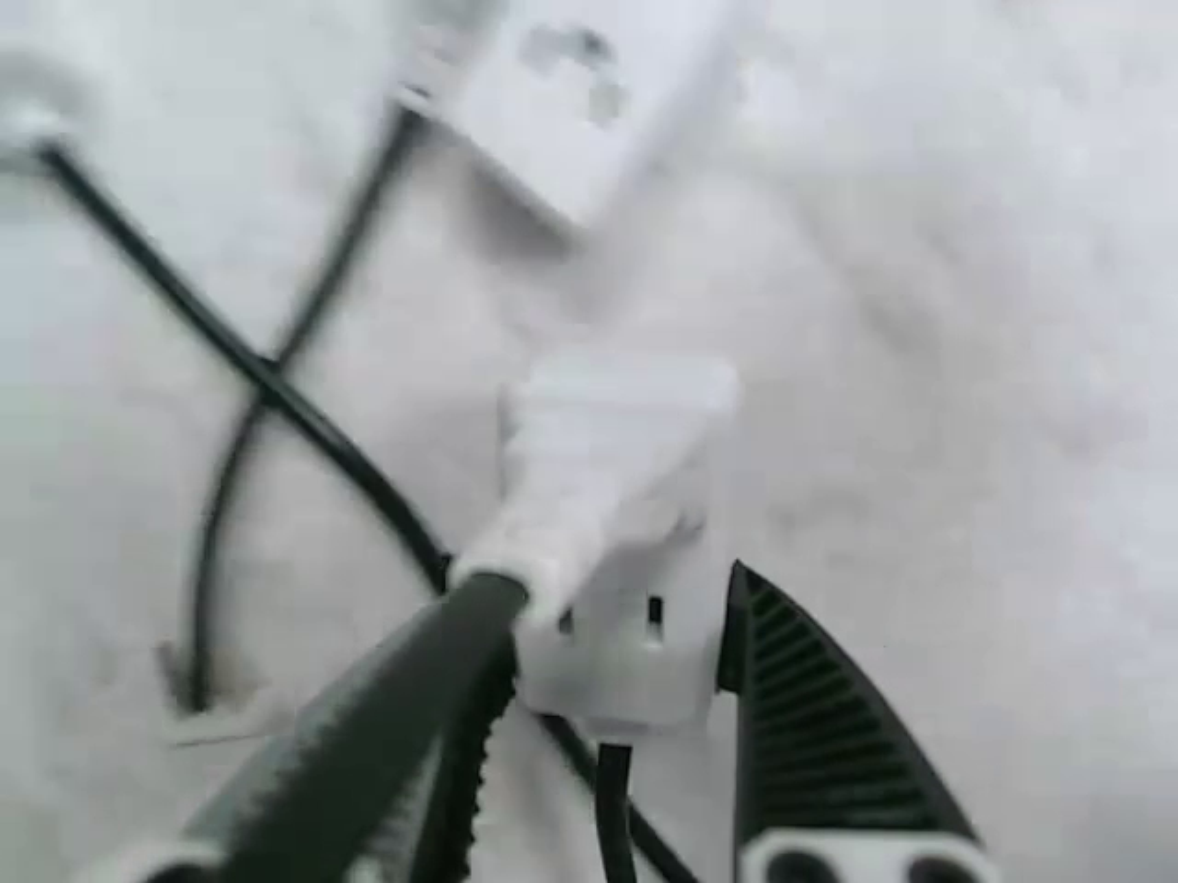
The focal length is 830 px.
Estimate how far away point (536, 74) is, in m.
0.133
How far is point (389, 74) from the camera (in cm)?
15.5
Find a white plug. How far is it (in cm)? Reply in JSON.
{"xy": [648, 418], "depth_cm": 10.5}
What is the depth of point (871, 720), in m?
0.093
